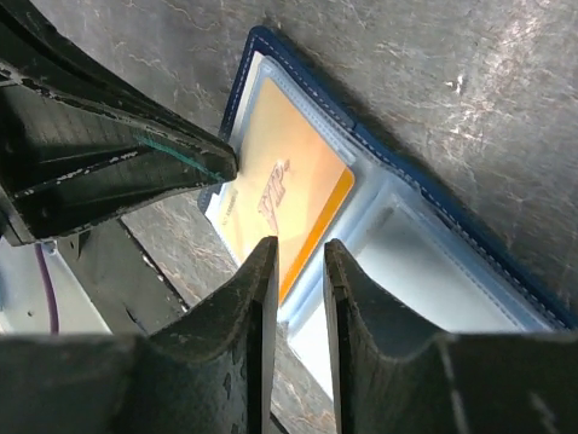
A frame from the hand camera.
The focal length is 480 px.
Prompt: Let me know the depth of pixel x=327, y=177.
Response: Roughly 16.1 cm

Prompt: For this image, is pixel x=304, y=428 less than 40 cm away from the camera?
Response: Yes

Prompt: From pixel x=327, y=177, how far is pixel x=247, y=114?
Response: Roughly 4.8 cm

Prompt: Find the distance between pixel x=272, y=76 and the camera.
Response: Roughly 17.0 cm

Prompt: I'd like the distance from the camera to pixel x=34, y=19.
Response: Roughly 16.0 cm

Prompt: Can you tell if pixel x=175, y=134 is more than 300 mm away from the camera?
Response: No

